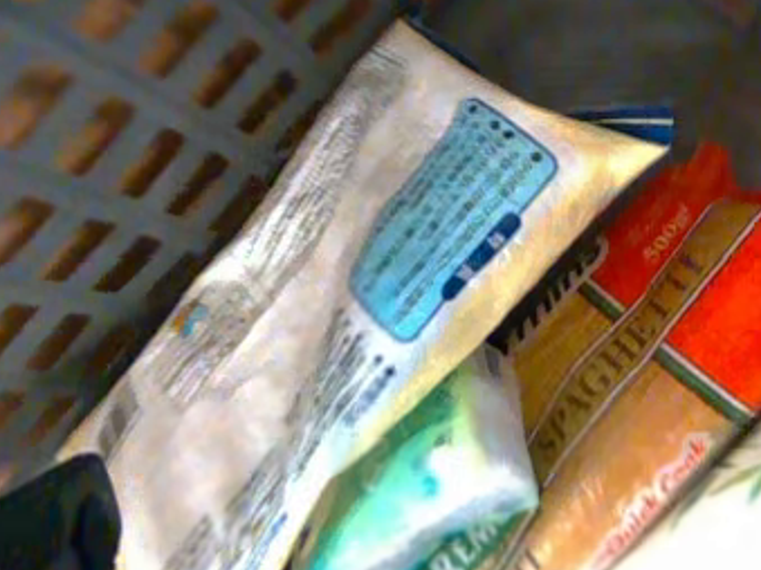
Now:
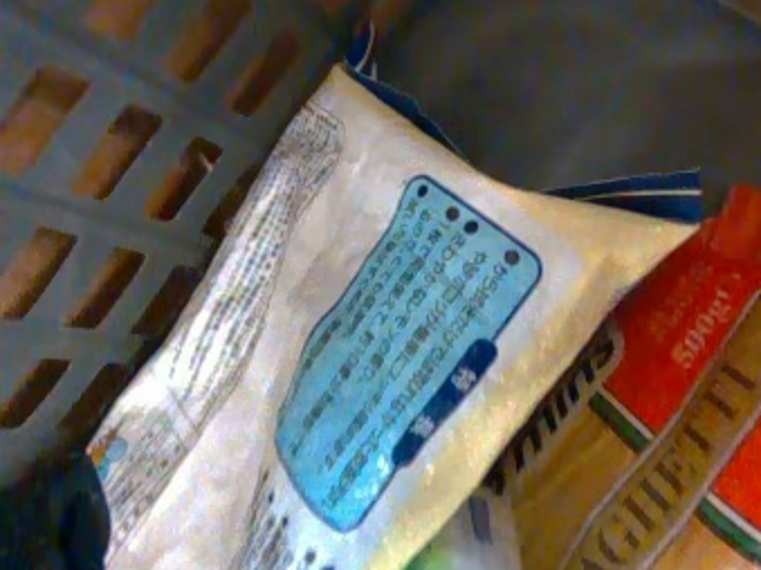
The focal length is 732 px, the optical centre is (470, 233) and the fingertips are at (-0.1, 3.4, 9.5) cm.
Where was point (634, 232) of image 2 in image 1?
[624, 147]
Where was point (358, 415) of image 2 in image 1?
[418, 262]
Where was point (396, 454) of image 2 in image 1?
[444, 290]
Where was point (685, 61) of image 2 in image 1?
[669, 43]
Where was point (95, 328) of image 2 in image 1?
[182, 217]
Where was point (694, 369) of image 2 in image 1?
[658, 262]
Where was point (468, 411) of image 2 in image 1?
[497, 264]
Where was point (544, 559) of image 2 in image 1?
[540, 395]
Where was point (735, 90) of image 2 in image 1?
[707, 68]
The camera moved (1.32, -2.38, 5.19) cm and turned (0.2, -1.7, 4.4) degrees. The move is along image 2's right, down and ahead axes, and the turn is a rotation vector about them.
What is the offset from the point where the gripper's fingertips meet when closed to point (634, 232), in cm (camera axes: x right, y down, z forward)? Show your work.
Match in image 1: (624, 147)
Lens distortion: small
Corrected for the turn = (624, 147) rotated by (-0.2, 1.7, -4.4) degrees = (640, 137)
Disparity in y = 137 - 232 = -95 px
Pixels from centre = 137 - 233 = -96 px
Depth = (focal length · move down - pixels from centre · move ahead) / disparity = (732 · (-2.38) - (-96) · 5.19) / (-95) = (-1742.16 - (-498.24)) / (-95) = -1243.92 / (-95) = 13.1 cm
Right of the camera = (x - centre x) · depth / focal length = (634 - 470) · 13.1 / 732 = 2.9 cm
Down from the camera = (y - centre y) · depth / focal length = (232 - 233) · 13.1 / 732 = 0.0 cm
From the fingertips = (right, down, depth) - fingertips = (2.9, 0.0, 13.1) - (-0.1, 3.4, 9.5) = (3.0, -3.4, 3.6) cm
Would closing now pinch that exact spot? no
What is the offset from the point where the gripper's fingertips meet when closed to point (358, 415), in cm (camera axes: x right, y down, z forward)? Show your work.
Match in image 1: (418, 262)
Lens distortion: small
Corrected for the turn = (418, 262) rotated by (-0.2, 1.7, -4.4) degrees = (442, 268)
Disparity in y = 268 - 415 = -147 px
Pixels from centre = 268 - 233 = 35 px
Depth = (focal length · move down - pixels from centre · move ahead) / disparity = (732 · (-2.38) - 35 · 5.19) / (-147) = (-1742.16 - 181.65) / (-147) = -1923.81 / (-147) = 13.1 cm
Right of the camera = (x - centre x) · depth / focal length = (358 - 470) · 13.1 / 732 = -2.0 cm
Down from the camera = (y - centre y) · depth / focal length = (415 - 233) · 13.1 / 732 = 3.3 cm
From the fingertips = (right, down, depth) - fingertips = (-2.0, 3.3, 13.1) - (-0.1, 3.4, 9.5) = (-1.9, -0.1, 3.6) cm
Would closing now pinch that exact spot? no
